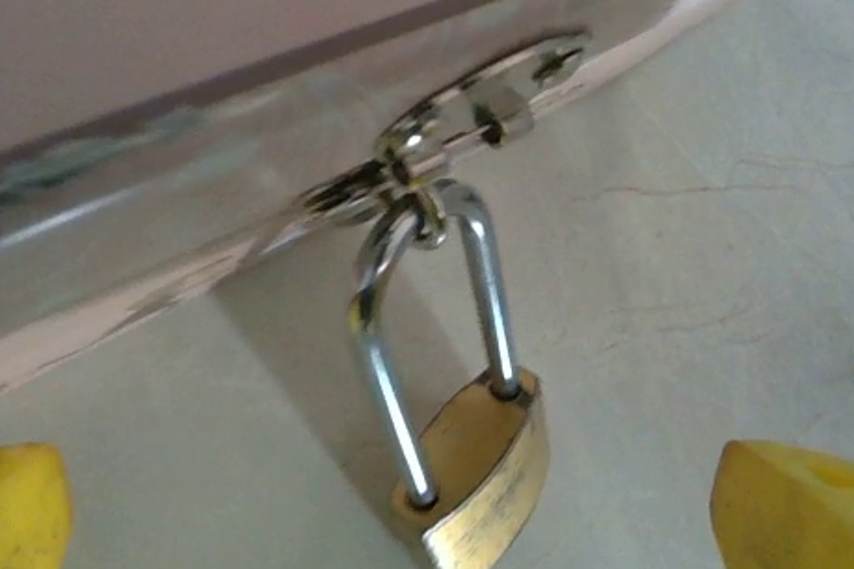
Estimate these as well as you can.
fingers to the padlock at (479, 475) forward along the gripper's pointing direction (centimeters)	1.6
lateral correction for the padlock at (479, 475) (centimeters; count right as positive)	+1.4
